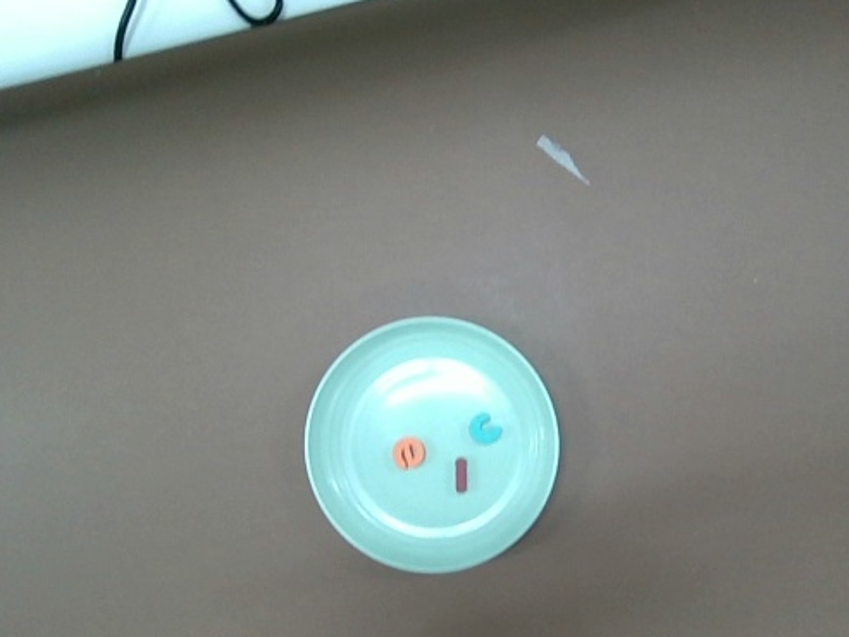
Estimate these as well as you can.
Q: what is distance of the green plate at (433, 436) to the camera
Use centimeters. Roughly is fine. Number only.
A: 54
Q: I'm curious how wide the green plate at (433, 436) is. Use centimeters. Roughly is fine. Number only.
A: 20
